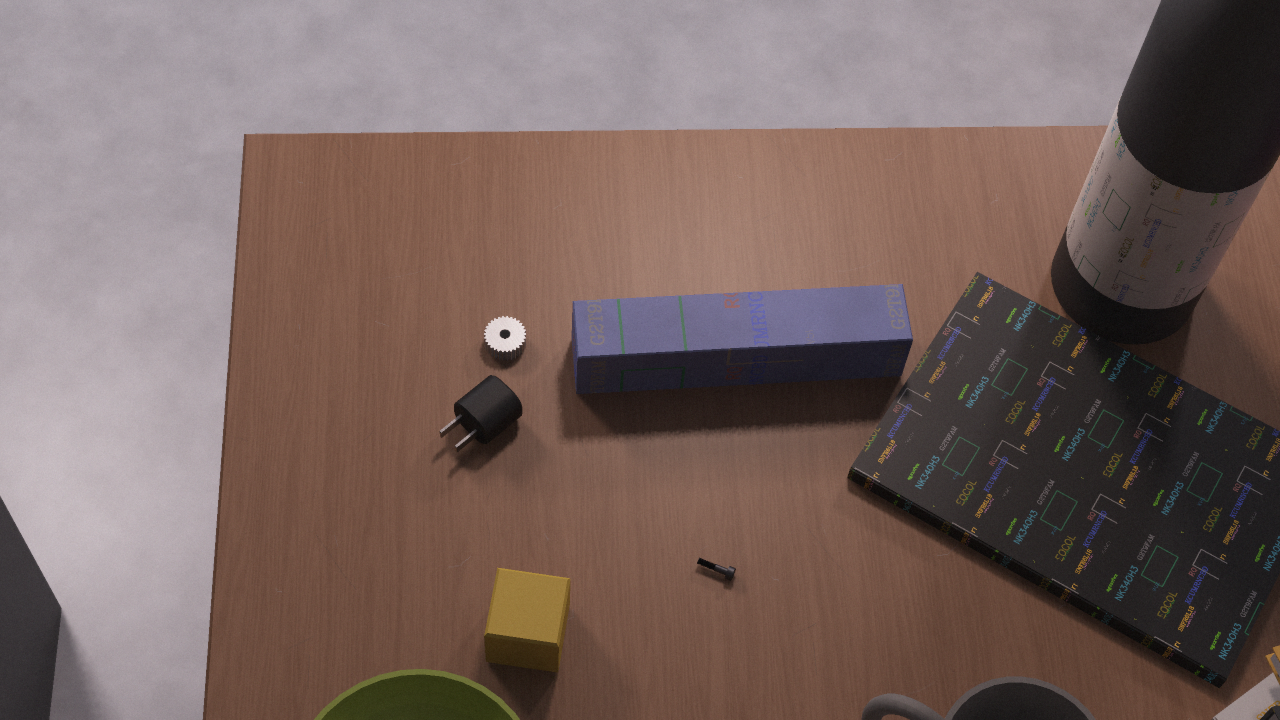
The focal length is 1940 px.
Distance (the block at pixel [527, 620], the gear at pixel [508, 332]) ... 0.19 meters
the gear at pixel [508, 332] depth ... 1.12 meters
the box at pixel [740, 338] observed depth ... 1.08 meters
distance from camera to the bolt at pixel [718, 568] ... 1.05 meters
